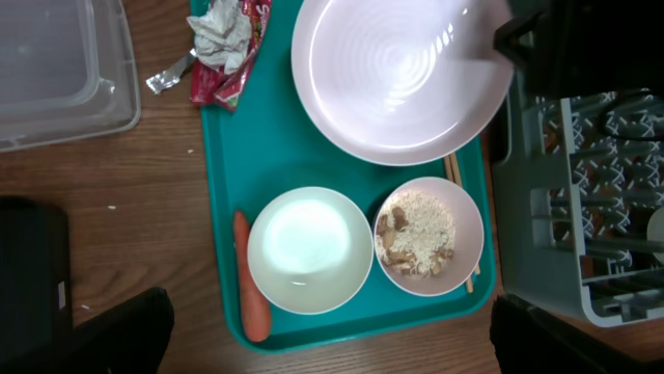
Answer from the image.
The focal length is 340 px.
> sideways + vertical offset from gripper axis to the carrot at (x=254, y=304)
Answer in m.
0.076 m left, then 0.173 m down.
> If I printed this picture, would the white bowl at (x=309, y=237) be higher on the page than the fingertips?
Yes.
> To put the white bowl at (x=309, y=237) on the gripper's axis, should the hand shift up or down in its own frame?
Down.
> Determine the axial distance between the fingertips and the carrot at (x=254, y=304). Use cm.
17.3 cm.
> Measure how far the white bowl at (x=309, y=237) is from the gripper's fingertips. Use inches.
10.4 in.
